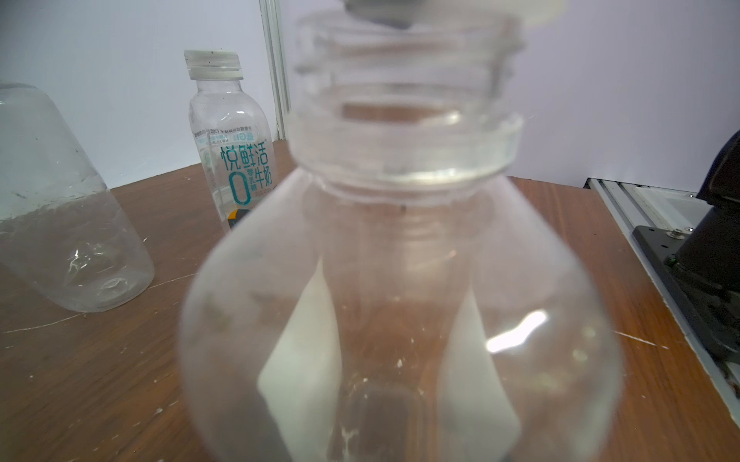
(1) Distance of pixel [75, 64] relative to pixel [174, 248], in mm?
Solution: 313 millimetres.
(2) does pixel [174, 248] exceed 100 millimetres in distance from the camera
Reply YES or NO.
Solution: YES.
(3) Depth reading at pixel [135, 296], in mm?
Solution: 221 millimetres.
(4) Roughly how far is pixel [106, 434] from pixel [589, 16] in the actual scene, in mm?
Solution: 665 millimetres.
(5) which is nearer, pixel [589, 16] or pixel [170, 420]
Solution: Pixel [170, 420].
